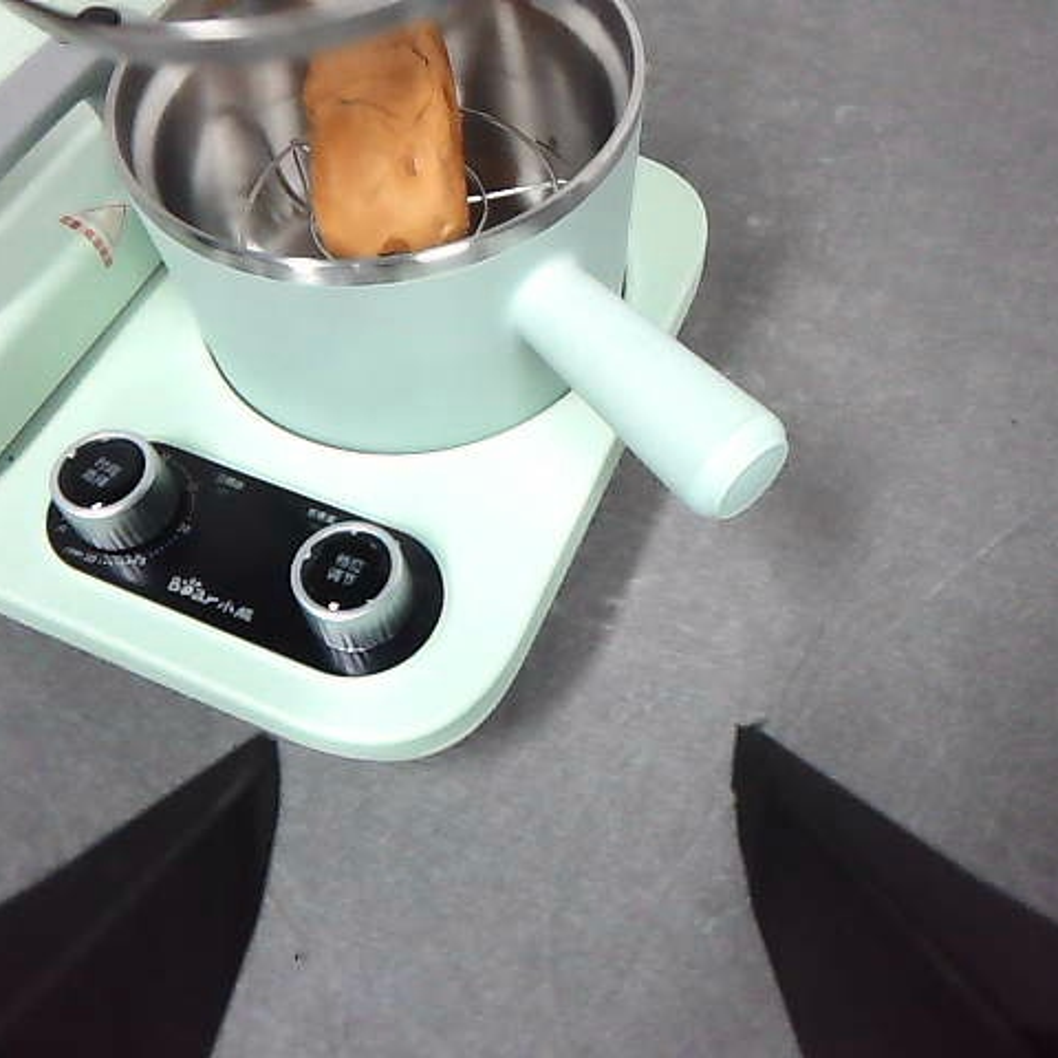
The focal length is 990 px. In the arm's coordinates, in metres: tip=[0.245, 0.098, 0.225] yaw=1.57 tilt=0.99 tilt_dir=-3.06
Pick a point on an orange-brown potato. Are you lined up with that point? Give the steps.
Orange-brown potato: pixel (384, 137)
Going straight down, the gripper lands at: (579, 1036)
Gap right in the image ≈ -0.040 m
Gap up in the image ≈ 0.205 m
Image right, in the arm's axes = (cos(yaw), sin(yaw)) = (cos(1.57), sin(1.57)) = (0.001, 1.000)
Image up, in the arm's axes = (-sin(yaw), cos(yaw)) = (-1.000, 0.001)
Move = gap right · image right + gap up · image up = -0.040 · (0.001, 1.000) + 0.205 · (-1.000, 0.001) = (-0.205, -0.040) m
Target = tip + move = (0.245, 0.098) + (-0.205, -0.040) = (0.040, 0.058) m
Length of the move = √((-0.205)² + (-0.040)²) = 0.209 m
Lined up (within 0.02 m)? 0.209 ≥ 0.02, so no
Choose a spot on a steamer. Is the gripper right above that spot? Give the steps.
Steamer: pixel (417, 311)
Going straight down, the gripper lands at: (579, 1036)
Gap right in the image ≈ -0.032 m
Gap up in the image ≈ 0.156 m
Image right, in the arm's axes = (cos(yaw), sin(yaw)) = (cos(1.57), sin(1.57)) = (0.001, 1.000)
Image up, in the arm's axes = (-sin(yaw), cos(yaw)) = (-1.000, 0.001)
Move = gap right · image right + gap up · image up = -0.032 · (0.001, 1.000) + 0.156 · (-1.000, 0.001) = (-0.156, -0.032) m
Target = tip + move = (0.245, 0.098) + (-0.156, -0.032) = (0.089, 0.066) m
Length of the move = √((-0.156)² + (-0.032)²) = 0.159 m
Lined up (within 0.02 m)? 0.159 ≥ 0.02, so no
